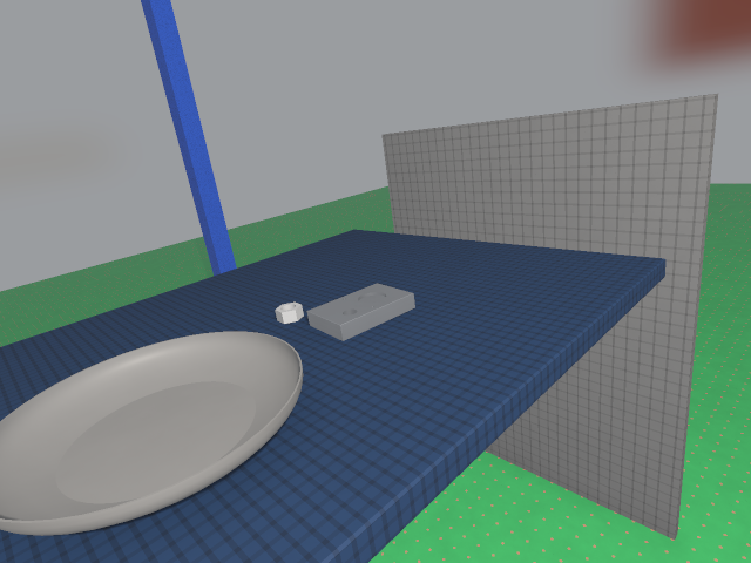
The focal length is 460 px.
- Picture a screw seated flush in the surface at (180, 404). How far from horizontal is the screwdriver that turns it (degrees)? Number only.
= 90
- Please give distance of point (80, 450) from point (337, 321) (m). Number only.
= 0.279
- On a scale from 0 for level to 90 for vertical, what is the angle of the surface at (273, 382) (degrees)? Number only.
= 21
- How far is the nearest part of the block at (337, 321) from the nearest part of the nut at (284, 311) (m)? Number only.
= 0.028
